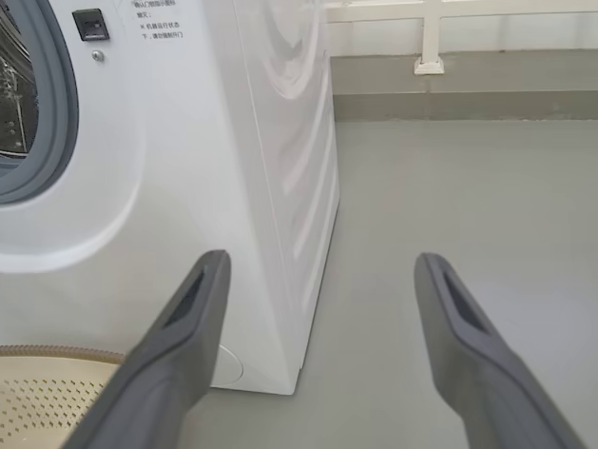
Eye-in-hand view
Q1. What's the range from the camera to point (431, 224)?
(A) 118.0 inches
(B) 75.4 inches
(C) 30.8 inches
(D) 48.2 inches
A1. C

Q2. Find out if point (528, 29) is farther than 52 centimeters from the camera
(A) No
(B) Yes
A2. B

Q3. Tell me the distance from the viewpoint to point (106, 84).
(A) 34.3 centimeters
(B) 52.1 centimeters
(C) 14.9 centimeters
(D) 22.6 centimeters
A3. A

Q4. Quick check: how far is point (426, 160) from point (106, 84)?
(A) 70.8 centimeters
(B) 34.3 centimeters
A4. A

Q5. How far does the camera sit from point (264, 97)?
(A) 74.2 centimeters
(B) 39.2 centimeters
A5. B

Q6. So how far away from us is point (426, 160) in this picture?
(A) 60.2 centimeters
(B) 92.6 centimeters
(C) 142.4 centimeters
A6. B

